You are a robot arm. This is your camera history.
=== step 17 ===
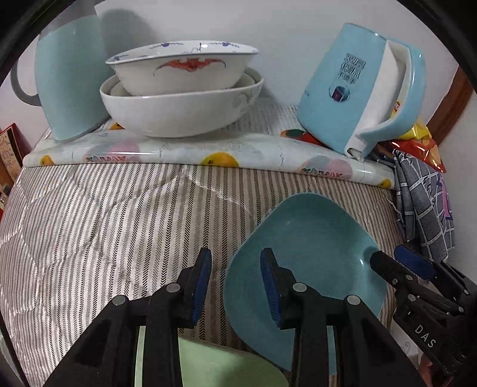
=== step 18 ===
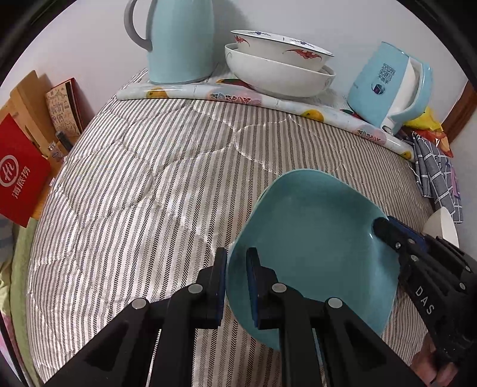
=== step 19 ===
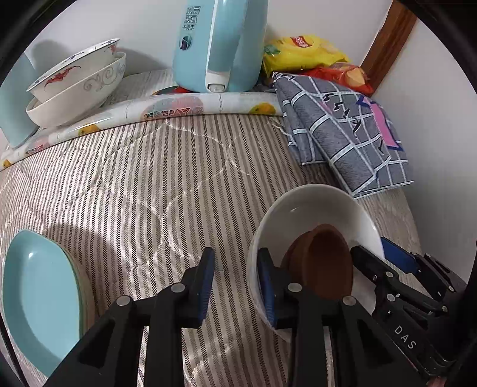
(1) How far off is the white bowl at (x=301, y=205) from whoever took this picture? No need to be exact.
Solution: Depth: 139mm.
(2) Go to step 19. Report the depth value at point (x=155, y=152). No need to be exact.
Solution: Estimated at 188mm.
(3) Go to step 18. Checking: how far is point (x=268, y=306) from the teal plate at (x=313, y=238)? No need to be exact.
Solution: My estimate is 95mm.
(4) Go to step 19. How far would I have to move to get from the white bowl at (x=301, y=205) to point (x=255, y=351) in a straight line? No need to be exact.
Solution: 132mm or so.
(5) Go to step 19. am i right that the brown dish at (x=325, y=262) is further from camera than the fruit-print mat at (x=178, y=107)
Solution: no
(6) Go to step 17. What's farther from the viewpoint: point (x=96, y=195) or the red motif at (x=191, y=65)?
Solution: That's point (x=96, y=195).
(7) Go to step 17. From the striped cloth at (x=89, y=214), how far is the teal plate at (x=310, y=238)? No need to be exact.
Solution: About 211mm.
